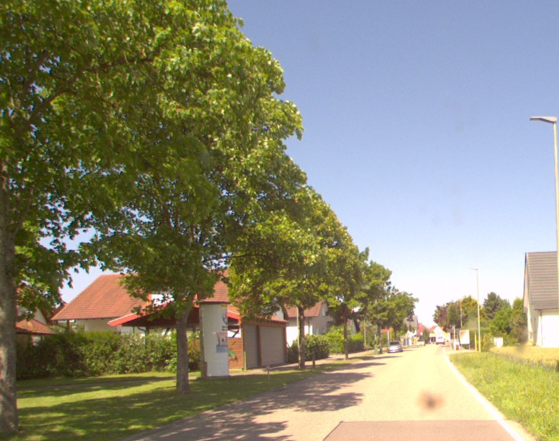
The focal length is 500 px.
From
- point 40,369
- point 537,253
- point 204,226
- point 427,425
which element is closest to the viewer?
point 427,425

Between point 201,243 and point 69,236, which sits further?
point 201,243

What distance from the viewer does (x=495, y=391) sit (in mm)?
11149

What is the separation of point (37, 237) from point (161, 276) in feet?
8.50

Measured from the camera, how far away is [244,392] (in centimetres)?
1654

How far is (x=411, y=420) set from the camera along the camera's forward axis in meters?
8.47

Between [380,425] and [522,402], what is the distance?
3.05 meters

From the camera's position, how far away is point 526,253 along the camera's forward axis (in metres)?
47.0

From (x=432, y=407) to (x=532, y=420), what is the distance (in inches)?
119

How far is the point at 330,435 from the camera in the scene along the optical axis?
756cm

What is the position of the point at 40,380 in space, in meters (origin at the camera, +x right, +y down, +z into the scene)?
(-11.72, 8.23, 28.87)

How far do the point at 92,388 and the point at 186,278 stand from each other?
10342 millimetres

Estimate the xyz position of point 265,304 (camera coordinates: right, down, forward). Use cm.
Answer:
(-68, 475, 3014)

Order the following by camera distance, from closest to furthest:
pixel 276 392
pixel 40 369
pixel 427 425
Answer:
1. pixel 427 425
2. pixel 276 392
3. pixel 40 369

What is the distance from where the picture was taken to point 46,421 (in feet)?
38.2

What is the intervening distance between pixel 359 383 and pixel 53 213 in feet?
32.5

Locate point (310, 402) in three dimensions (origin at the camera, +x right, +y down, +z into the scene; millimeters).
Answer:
(705, 4388, 12210)

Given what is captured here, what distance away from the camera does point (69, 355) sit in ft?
96.9

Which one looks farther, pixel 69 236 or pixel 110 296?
pixel 110 296

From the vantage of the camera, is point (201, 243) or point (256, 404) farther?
point (201, 243)

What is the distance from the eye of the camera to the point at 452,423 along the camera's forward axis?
7.89 metres

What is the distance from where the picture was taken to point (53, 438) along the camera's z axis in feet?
31.1

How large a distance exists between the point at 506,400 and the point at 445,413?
1571 millimetres
